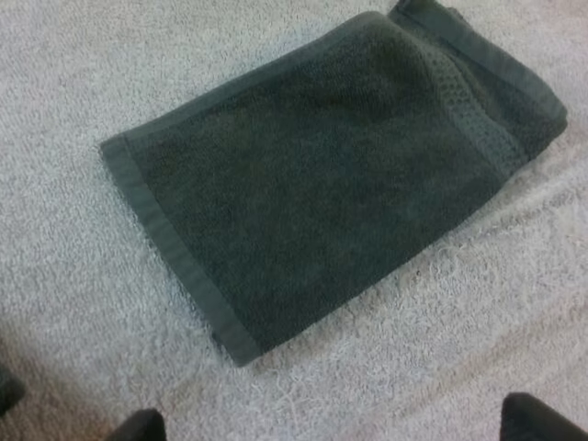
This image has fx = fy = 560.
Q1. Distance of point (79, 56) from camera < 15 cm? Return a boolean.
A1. false

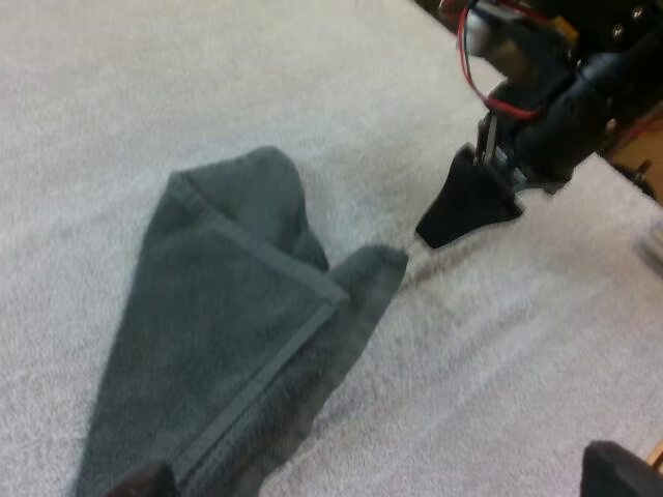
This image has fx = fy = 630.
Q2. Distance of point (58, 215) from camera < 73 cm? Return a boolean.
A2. true

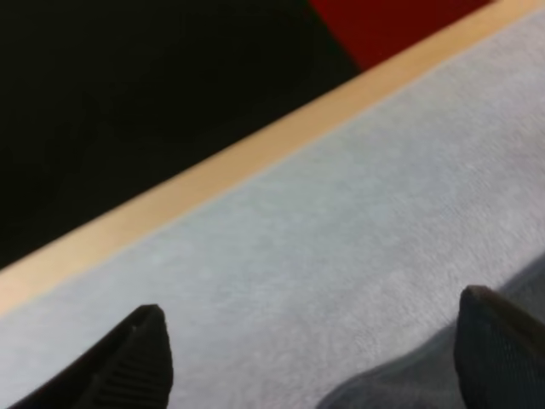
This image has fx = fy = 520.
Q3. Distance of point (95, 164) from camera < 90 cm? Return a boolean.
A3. true

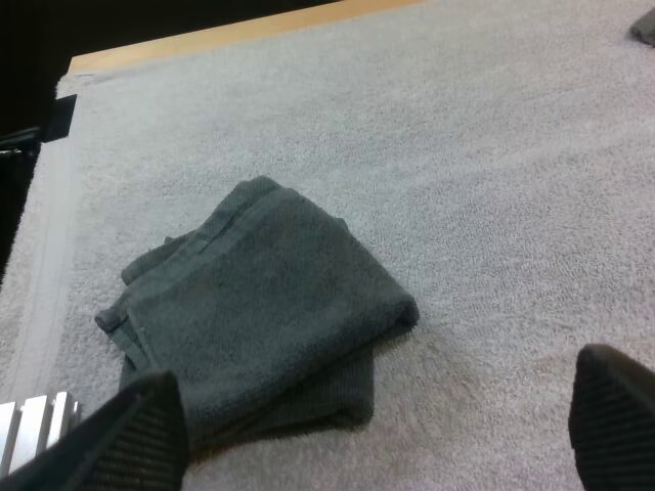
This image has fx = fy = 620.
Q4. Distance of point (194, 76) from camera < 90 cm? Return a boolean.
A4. true

